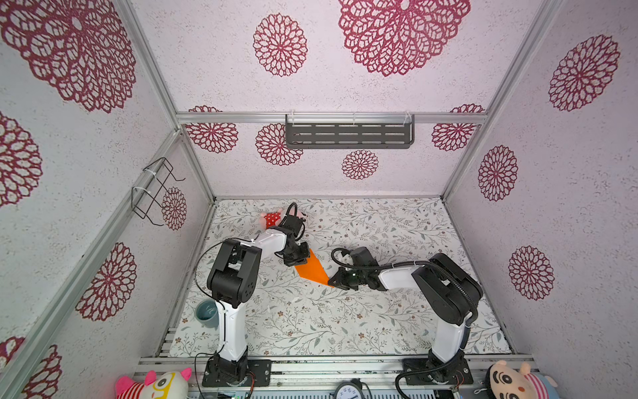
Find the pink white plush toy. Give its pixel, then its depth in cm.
(169, 384), 67.4 cm
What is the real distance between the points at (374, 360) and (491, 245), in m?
0.641
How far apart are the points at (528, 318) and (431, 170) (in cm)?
68.2
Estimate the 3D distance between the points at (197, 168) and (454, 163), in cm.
117.1
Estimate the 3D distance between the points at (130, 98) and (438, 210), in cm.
127.0
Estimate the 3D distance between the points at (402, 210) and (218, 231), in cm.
86.3
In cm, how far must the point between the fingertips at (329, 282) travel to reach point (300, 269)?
12.5
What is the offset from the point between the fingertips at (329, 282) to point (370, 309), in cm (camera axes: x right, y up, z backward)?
14.5, -8.0, 5.8
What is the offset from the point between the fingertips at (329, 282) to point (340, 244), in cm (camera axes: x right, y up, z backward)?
5.4, 13.4, -11.9
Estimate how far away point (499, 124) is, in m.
0.926
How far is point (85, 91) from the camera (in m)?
0.594
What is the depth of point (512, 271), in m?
0.866
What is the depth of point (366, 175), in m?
1.198
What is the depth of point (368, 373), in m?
0.764
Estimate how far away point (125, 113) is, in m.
0.719
